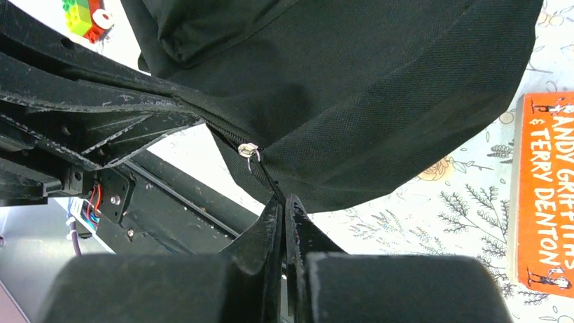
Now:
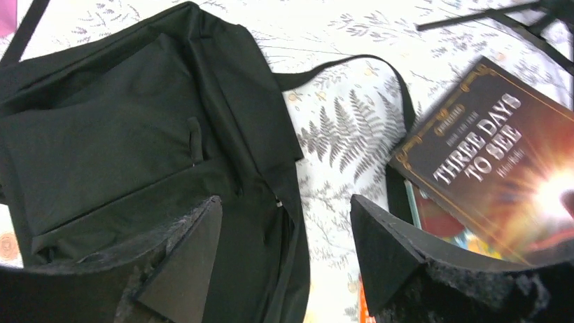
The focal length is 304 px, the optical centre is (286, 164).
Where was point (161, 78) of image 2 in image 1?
out of view
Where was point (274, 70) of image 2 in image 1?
out of view
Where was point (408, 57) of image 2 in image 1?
out of view
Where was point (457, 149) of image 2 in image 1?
out of view
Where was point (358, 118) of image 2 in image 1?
out of view
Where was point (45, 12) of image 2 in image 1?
out of view
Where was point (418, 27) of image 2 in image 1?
out of view
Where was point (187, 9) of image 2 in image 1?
out of view
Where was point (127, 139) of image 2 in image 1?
out of view
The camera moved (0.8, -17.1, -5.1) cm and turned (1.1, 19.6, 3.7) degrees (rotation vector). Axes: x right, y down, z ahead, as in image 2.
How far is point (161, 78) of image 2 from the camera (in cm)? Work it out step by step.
Match in image 1: out of view, so can't triangulate
Depth ≈ 31.0 cm
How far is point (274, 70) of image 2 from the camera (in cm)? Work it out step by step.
Match in image 1: out of view, so can't triangulate
Depth ≈ 35.4 cm
